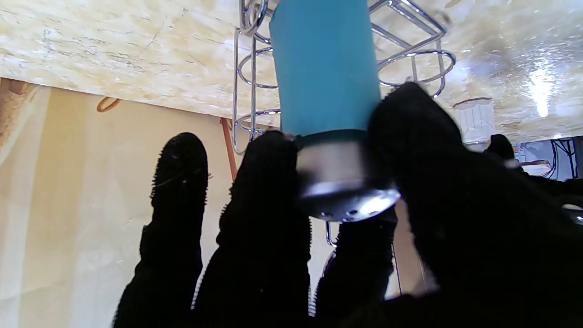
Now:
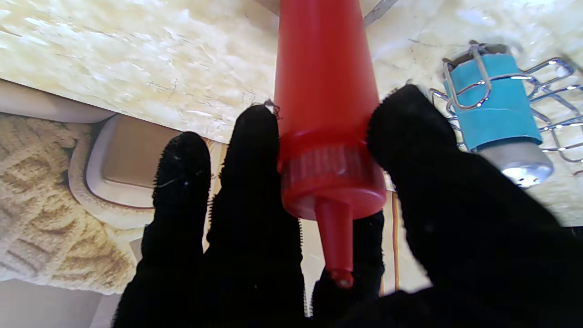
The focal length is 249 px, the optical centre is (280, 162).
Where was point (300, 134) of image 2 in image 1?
moved
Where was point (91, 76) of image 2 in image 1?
out of view
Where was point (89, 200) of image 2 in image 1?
out of view
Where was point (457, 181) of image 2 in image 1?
on the gripper
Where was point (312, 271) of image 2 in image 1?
hidden
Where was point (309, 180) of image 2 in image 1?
moved
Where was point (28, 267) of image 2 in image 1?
out of view
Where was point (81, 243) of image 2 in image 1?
out of view
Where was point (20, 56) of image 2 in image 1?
out of view
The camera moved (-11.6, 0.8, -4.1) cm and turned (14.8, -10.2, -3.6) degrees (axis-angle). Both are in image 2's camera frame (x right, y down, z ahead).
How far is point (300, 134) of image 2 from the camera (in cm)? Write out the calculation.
Same point in image 1: it moved, so can't triangulate
Depth ≈ 9.4 cm
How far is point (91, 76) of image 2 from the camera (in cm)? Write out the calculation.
Same point in image 1: out of view, so can't triangulate
Depth ≈ 25.2 cm
